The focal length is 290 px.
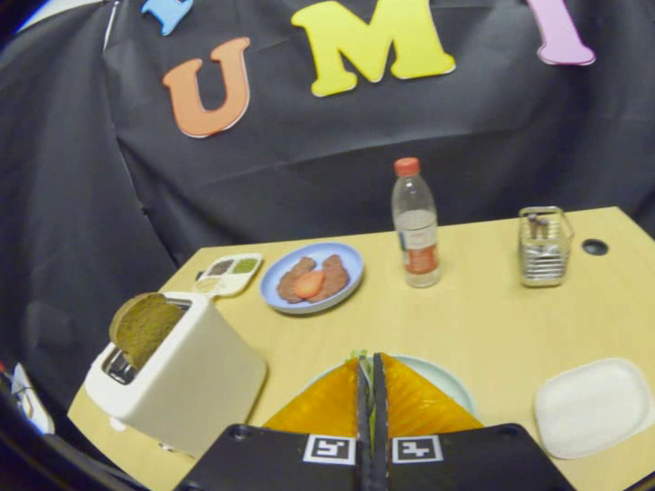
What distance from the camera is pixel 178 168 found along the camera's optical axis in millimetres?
833

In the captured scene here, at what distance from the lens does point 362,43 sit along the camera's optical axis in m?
0.547

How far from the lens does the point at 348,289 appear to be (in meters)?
0.499

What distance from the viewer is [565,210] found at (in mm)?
620

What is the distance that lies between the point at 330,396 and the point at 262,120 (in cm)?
78.6

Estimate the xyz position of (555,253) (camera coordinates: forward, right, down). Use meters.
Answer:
(0.360, 0.354, 0.020)

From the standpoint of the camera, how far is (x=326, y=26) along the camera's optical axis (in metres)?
0.533

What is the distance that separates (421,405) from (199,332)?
269 mm

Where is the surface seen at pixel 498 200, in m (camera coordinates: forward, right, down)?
(0.675, 0.447, -0.135)

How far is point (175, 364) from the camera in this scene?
0.245 meters

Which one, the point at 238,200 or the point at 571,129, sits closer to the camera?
the point at 571,129

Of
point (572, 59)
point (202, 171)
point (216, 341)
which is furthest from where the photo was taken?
point (202, 171)

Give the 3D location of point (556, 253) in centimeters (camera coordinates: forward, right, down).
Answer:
(35.9, 35.5, 2.0)

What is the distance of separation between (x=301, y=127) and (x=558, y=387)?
807 millimetres

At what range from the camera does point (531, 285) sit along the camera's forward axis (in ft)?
1.256

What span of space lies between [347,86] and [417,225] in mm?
474

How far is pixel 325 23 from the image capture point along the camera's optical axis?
0.528m

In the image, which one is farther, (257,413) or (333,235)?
(333,235)

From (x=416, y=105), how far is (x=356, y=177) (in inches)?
10.37

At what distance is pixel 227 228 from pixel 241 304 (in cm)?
41.5

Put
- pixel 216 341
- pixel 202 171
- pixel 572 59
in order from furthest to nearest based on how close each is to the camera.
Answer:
pixel 202 171 > pixel 572 59 > pixel 216 341

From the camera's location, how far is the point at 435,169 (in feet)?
2.224

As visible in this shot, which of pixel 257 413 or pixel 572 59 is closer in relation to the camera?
pixel 257 413
